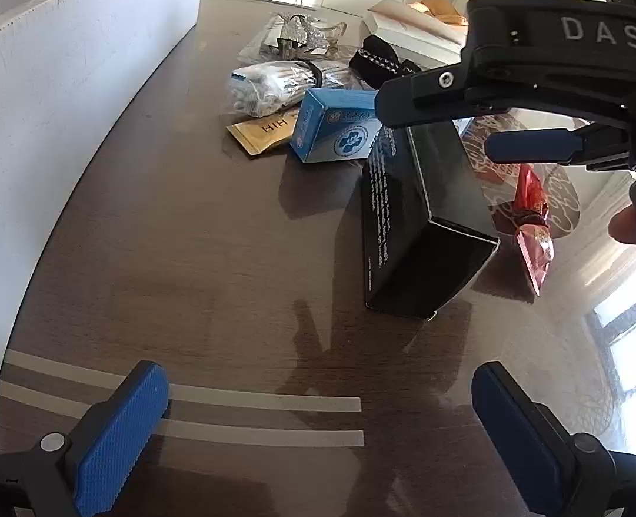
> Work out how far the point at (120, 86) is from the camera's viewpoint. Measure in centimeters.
18.5 cm
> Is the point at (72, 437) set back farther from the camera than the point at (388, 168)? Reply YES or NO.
NO
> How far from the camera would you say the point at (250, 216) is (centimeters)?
17.5 cm
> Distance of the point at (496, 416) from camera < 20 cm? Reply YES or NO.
YES
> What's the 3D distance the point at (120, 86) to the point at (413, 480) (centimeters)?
26.0 cm
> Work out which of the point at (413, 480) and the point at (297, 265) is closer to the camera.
The point at (413, 480)
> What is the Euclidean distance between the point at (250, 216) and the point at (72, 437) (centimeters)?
13.0 cm
